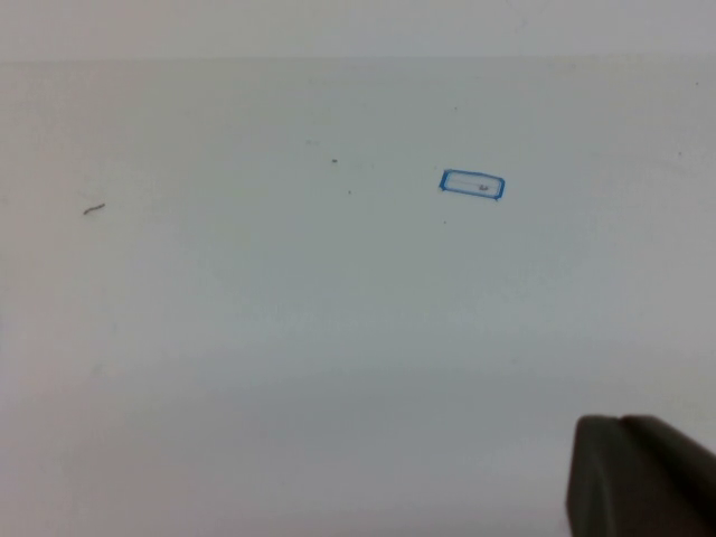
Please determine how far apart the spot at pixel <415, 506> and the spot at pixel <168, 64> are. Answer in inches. 14.3
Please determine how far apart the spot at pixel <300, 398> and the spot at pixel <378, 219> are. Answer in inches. 4.8
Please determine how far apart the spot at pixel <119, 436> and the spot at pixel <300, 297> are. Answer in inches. 4.0
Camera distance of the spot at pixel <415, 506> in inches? 9.8
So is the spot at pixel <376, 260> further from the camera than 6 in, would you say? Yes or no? Yes.
